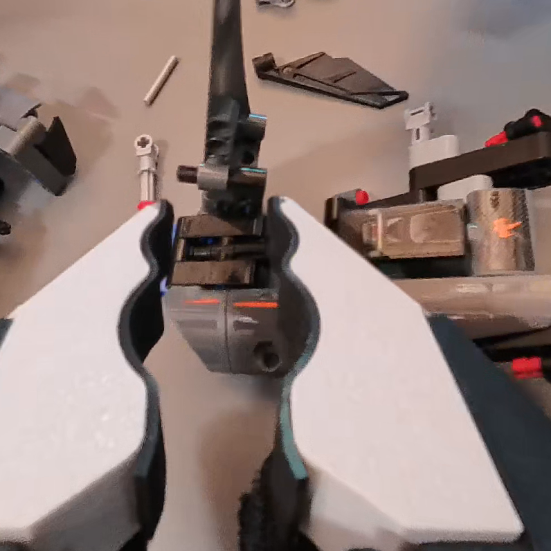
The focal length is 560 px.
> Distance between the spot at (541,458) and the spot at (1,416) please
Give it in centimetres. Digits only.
7.1
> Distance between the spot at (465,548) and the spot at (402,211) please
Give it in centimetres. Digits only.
9.9
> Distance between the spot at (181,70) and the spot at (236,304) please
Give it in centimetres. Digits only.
12.5
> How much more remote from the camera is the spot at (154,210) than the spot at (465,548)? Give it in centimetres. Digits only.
5.8
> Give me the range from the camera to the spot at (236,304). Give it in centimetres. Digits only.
15.0
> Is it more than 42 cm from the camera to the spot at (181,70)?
No
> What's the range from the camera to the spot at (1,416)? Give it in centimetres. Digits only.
7.3
